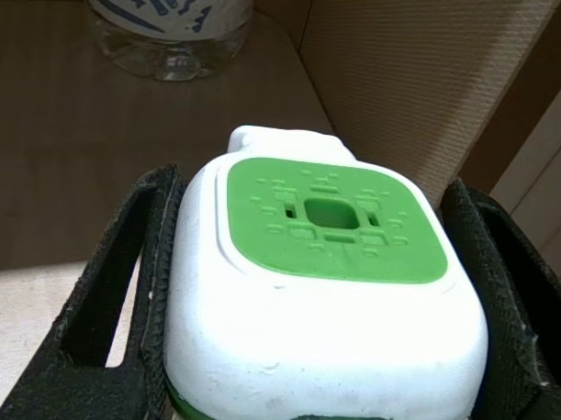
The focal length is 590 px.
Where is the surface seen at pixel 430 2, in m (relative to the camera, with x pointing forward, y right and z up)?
(0.177, 0.044, 0.061)

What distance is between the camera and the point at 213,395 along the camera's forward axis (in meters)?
0.073

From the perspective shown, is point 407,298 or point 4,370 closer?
point 407,298

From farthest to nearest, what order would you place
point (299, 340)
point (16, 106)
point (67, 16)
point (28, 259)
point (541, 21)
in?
point (67, 16), point (16, 106), point (28, 259), point (541, 21), point (299, 340)

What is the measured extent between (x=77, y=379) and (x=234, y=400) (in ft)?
0.063

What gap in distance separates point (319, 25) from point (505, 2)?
11.9cm

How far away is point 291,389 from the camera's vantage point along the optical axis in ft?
0.238

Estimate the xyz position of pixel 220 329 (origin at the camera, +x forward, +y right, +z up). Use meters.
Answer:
(0.073, -0.007, -0.015)

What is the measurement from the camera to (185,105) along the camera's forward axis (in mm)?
242

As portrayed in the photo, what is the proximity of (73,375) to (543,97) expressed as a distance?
0.440 feet

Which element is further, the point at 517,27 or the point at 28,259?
the point at 28,259

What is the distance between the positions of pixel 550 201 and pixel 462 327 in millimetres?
749

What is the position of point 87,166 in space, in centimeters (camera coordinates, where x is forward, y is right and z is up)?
(21.0, -6.9, 1.5)

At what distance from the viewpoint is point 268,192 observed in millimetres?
91

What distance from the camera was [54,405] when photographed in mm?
67

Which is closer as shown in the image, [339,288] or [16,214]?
[339,288]

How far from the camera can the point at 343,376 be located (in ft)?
0.240

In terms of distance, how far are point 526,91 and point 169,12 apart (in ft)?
0.427

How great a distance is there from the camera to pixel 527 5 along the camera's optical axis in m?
0.140

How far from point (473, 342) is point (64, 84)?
0.205 metres

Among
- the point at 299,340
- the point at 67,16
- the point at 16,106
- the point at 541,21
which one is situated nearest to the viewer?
the point at 299,340

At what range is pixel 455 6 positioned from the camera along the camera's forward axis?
16.6 centimetres

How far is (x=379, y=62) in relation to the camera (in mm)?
209
